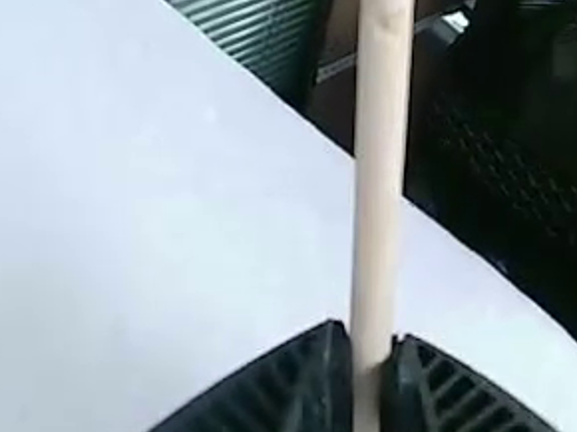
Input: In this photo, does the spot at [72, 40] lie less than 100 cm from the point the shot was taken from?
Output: Yes
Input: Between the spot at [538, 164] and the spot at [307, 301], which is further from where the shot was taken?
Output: The spot at [538, 164]
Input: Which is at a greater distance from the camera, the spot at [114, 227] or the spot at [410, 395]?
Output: The spot at [114, 227]
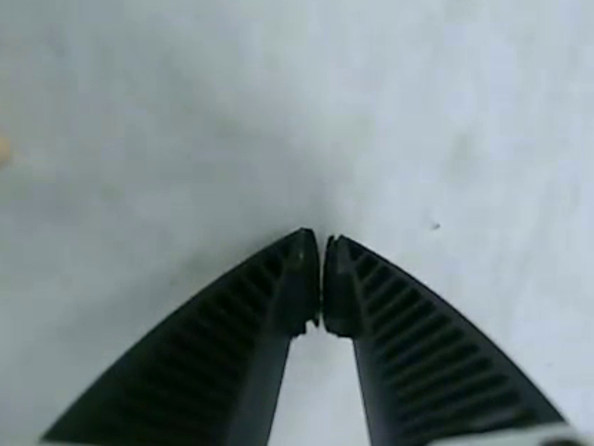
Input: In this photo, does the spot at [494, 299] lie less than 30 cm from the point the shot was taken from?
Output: Yes
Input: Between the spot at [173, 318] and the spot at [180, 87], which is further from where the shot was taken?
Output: The spot at [180, 87]
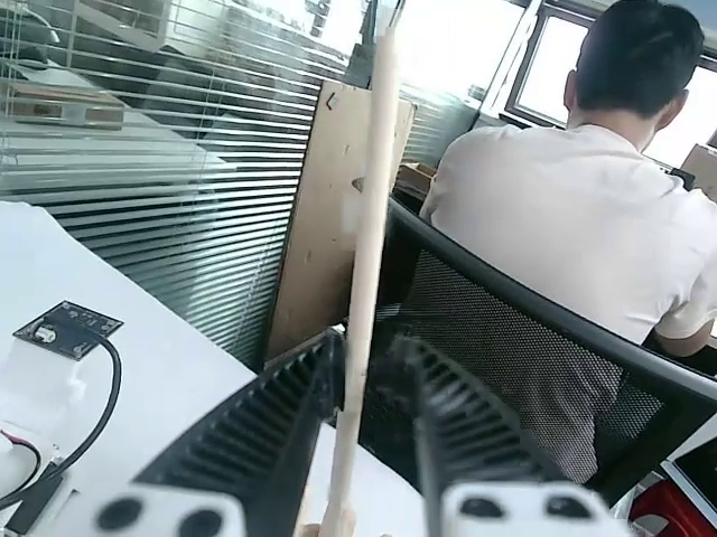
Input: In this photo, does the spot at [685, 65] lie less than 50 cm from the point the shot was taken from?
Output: No
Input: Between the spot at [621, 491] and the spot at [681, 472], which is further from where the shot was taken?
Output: The spot at [681, 472]
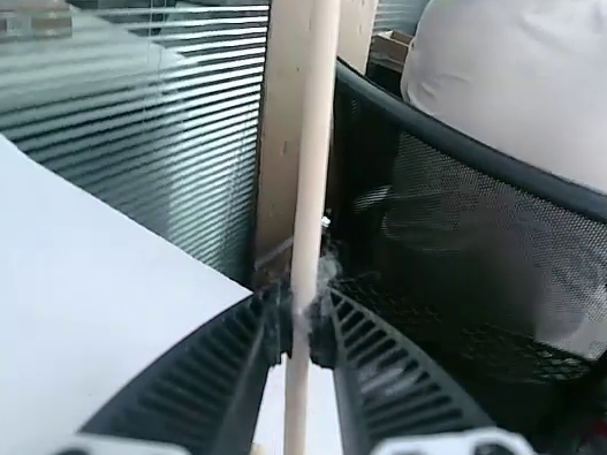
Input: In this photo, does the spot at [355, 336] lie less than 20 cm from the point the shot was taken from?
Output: Yes
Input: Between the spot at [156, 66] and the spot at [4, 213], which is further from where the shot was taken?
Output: The spot at [156, 66]
